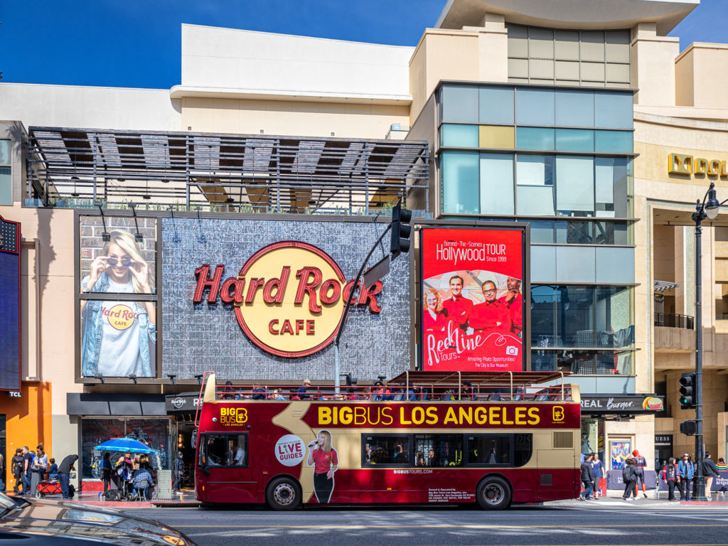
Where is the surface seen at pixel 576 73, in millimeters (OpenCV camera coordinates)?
(11745, -11000, 47719)

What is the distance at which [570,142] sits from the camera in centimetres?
3709

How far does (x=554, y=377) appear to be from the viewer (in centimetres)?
2375

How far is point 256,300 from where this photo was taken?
34406 mm

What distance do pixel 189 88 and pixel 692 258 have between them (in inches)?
1129

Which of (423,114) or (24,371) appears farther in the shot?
(423,114)

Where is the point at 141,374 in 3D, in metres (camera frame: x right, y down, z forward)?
(-8.54, 3.89, 33.25)

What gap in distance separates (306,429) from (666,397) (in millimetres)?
33365

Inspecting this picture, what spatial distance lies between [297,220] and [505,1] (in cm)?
1878

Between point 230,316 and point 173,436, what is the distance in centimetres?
540

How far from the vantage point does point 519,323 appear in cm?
3509

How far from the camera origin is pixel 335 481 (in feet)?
71.5

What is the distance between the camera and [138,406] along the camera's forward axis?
110 feet

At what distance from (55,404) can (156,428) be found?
391 centimetres

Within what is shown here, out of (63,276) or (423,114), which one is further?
(423,114)

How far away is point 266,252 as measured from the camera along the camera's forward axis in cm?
3469

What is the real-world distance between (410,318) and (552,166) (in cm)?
907

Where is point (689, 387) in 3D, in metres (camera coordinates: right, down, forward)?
(10.82, 3.79, 28.70)

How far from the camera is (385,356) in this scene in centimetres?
3494

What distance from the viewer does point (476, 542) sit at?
40.3 feet
